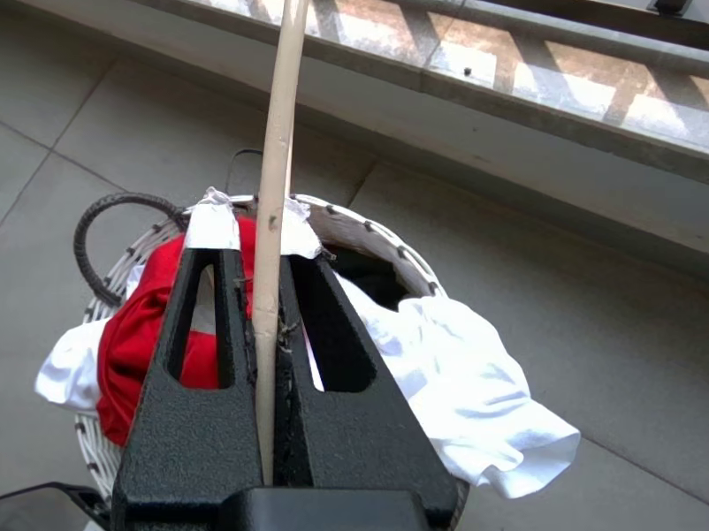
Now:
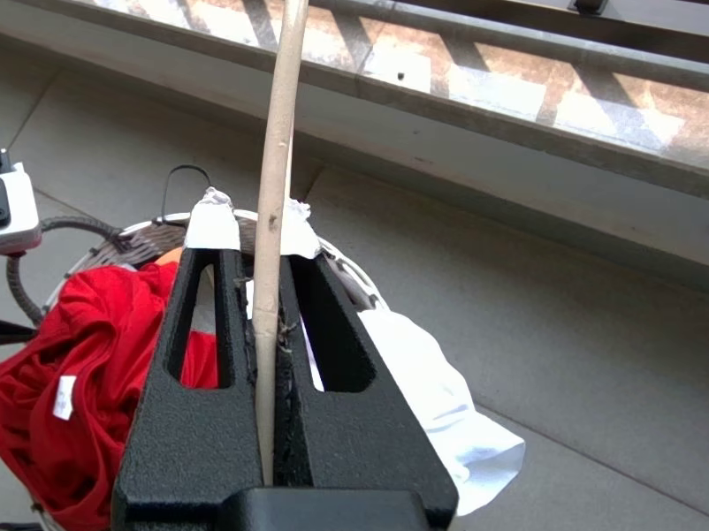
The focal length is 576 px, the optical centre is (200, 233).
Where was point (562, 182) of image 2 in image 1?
[626, 185]
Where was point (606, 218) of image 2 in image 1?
[669, 224]
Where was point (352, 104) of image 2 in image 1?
[414, 99]
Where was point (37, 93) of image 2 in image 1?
[96, 77]
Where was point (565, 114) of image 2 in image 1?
[636, 115]
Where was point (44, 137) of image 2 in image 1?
[100, 121]
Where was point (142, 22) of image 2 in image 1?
[209, 10]
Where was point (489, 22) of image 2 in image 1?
[562, 21]
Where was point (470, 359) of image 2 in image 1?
[517, 359]
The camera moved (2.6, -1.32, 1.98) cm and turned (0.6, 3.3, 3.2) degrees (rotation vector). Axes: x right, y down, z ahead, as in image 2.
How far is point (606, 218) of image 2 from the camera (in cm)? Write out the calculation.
Match in image 1: (669, 224)
Lens distortion: small
With the camera's turn undone = (669, 224) rotated by (-0.6, -3.3, -3.2) degrees = (615, 206)
Shift in y = 206 - 218 = -12 px
Pixels from centre = 206 - 233 = -27 px
Depth = (focal length * move down - pixels from centre * move ahead) / shift = (576 * (-1.32) - (-27) * 1.98) / (-12) = (-760.32 - (-53.46)) / (-12) = -706.86 / (-12) = 58.9 cm
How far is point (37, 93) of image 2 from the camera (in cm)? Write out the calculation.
Match in image 1: (96, 77)
Lens distortion: small
With the camera's turn undone = (96, 77) rotated by (-0.6, -3.3, -3.2) degrees = (53, 89)
Shift in x = 53 - 37 = 16 px
Pixels from centre = 53 - 200 = -147 px
Depth = (focal length * move right - pixels from centre * move ahead) / shift = (576 * 2.6 - (-147) * 1.98) / 16 = (1497.6 - (-291.06)) / 16 = 1788.66 / 16 = 111.8 cm
